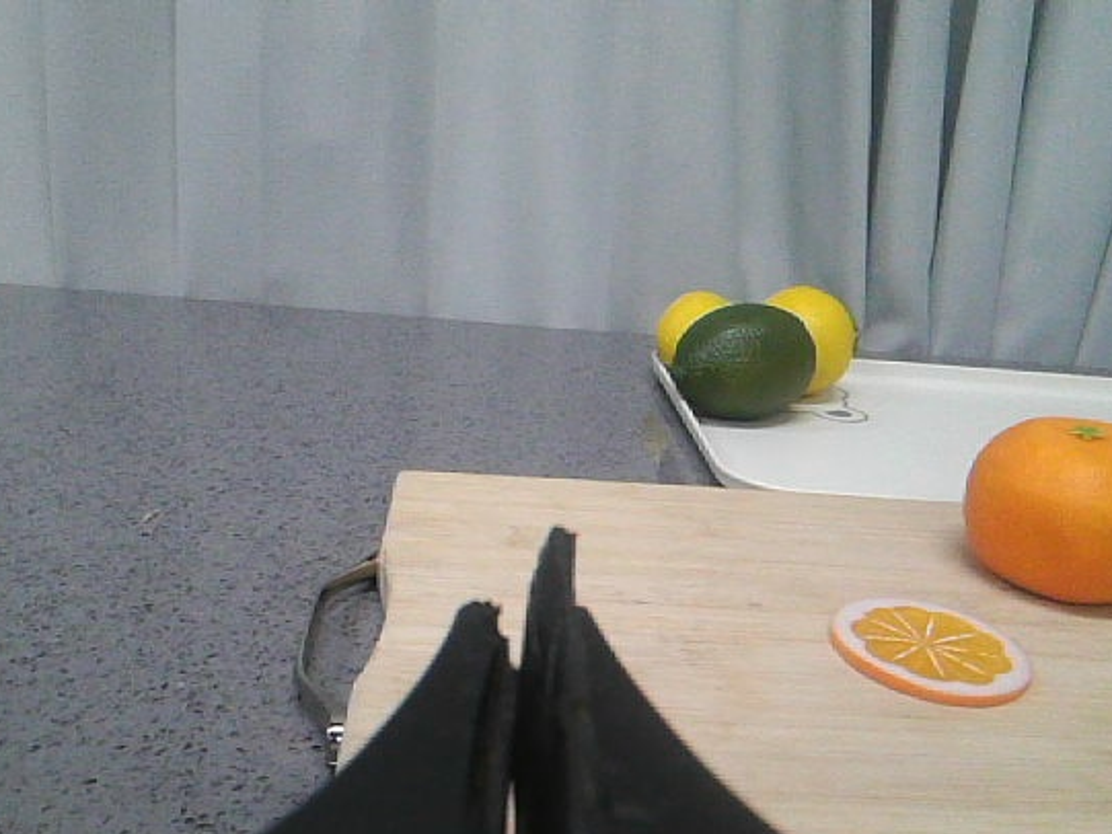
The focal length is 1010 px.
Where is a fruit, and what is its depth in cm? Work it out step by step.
Location: (1078, 504)
Edge pixels: (1077, 420), (1077, 602)
Size in pixels = 602 − 420 = 182 px
Physical size ≈ 6.6 cm
Depth = focal length × physical size ÷ size in pixels = 1010 × 6.6 ÷ 182 = 36.6 cm
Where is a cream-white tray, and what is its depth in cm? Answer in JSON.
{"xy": [899, 430], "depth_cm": 58.6}
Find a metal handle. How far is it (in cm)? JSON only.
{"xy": [329, 709], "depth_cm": 27.8}
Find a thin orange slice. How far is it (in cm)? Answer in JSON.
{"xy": [932, 652], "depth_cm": 30.7}
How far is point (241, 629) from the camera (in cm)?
32.2
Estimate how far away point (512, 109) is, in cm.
72.7
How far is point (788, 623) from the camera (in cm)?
32.4
